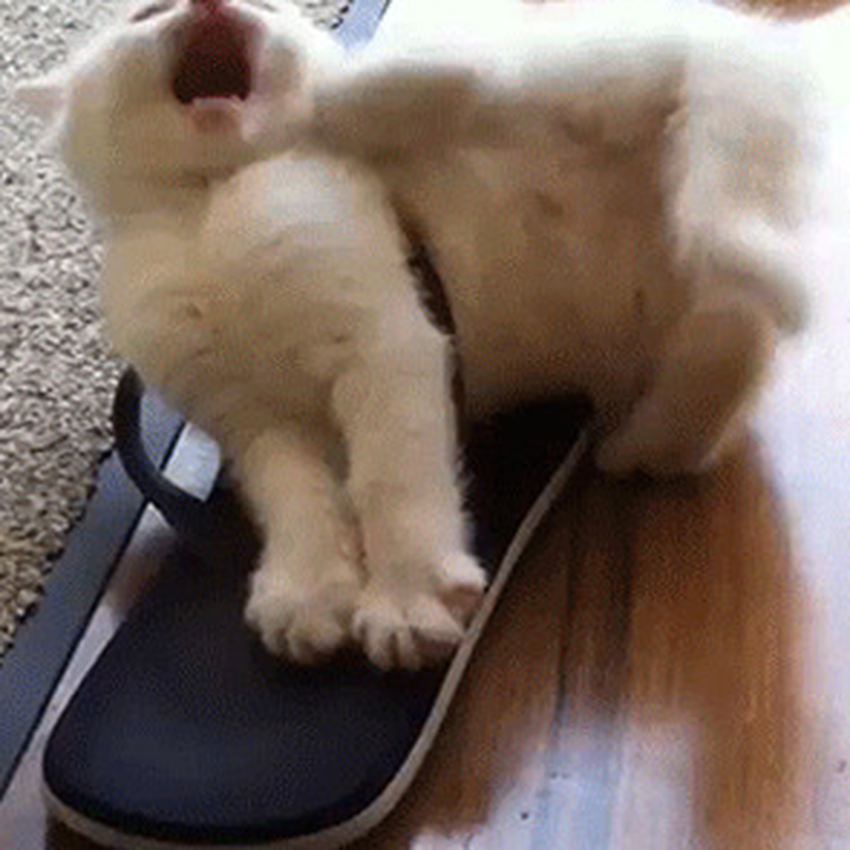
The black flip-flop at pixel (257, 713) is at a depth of 96.6 centimeters.
